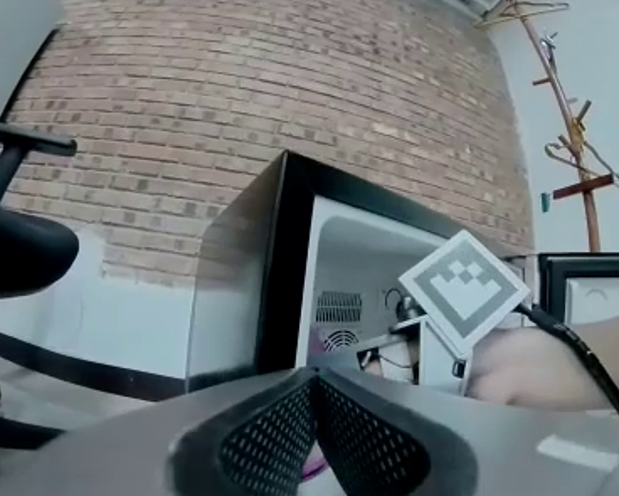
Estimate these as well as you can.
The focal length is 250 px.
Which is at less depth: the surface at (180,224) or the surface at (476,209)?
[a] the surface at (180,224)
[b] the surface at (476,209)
[a] the surface at (180,224)
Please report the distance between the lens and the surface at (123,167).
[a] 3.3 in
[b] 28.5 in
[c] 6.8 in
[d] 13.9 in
[b] 28.5 in
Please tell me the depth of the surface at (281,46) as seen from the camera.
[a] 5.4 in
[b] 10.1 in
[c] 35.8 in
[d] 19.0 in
[c] 35.8 in
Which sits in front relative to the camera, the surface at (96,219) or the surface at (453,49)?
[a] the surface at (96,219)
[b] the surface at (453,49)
[a] the surface at (96,219)
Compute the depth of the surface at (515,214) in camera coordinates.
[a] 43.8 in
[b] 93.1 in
[a] 43.8 in
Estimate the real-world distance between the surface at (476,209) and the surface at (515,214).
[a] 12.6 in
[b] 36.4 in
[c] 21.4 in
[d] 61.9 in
[a] 12.6 in
